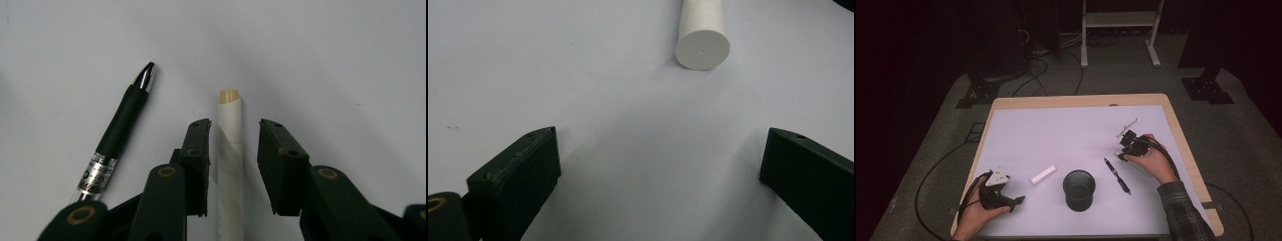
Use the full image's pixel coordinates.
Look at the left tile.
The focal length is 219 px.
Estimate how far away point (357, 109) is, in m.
0.13
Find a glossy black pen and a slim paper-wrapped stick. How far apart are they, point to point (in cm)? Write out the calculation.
Glossy black pen: pixel (118, 132), depth: about 11.1 cm
Slim paper-wrapped stick: pixel (230, 150), depth: about 9.3 cm
Offset in the image plane: about 5.6 cm
Depth offset = 11.1 - 9.3 = 1.8 cm
Straight-line distance = sqrt(offset in the image plane^2 + depth offset^2) = sqrt(5.6^2 + 1.8^2) = 5.9 cm
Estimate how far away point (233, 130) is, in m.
0.09
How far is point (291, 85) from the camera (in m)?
0.13
